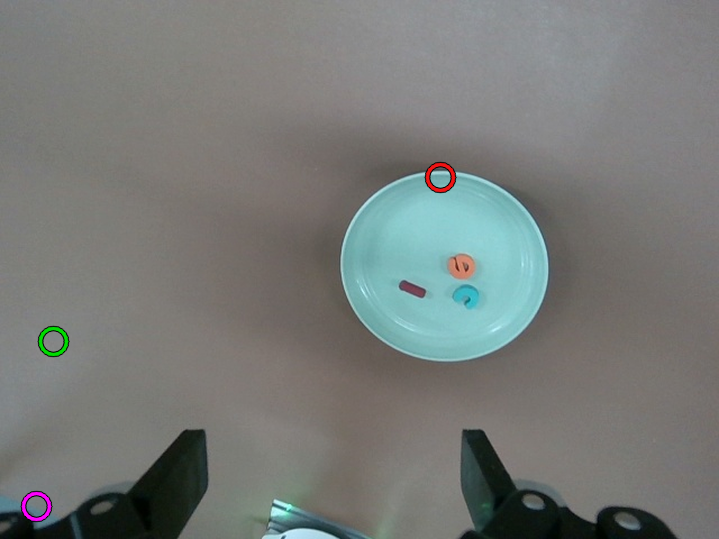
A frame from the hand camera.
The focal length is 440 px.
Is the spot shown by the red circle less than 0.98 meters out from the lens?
yes
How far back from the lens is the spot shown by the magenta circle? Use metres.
0.806 meters
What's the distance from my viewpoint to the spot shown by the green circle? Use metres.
0.617 meters
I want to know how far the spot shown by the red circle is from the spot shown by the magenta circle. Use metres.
0.949 meters
